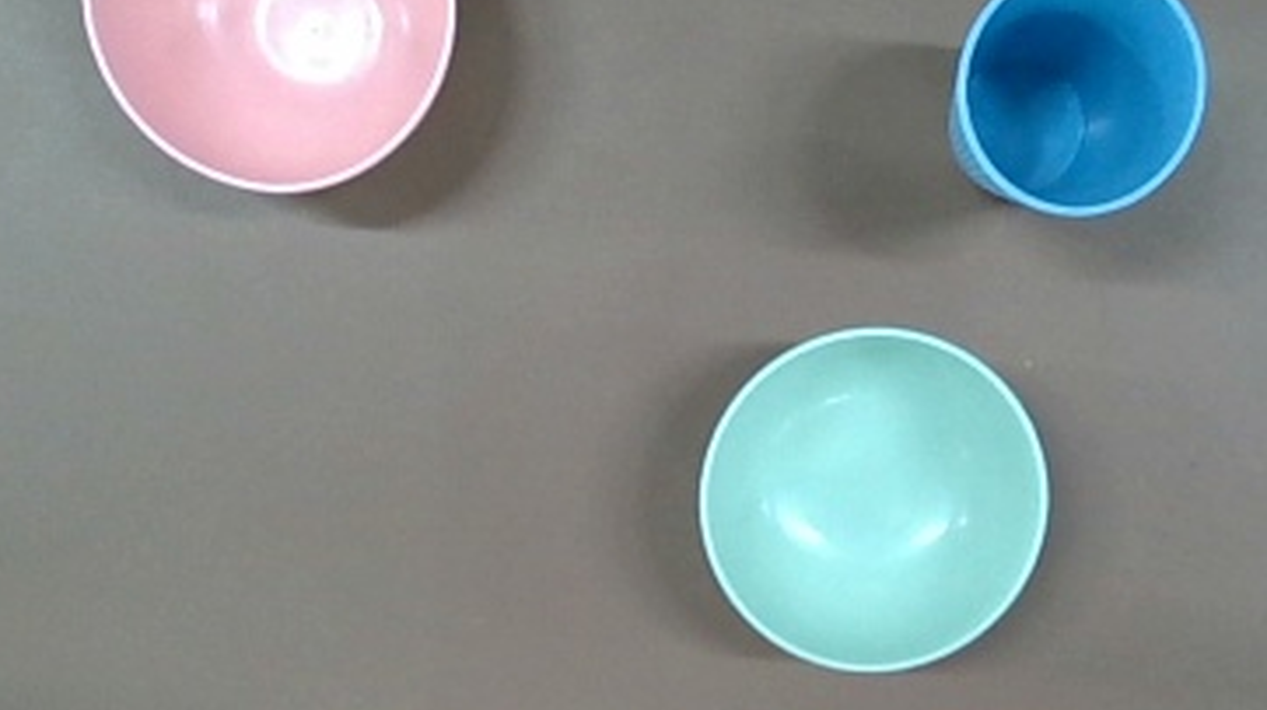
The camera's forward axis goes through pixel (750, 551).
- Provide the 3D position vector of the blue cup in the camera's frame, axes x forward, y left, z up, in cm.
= (54.2, -13.2, 18.4)
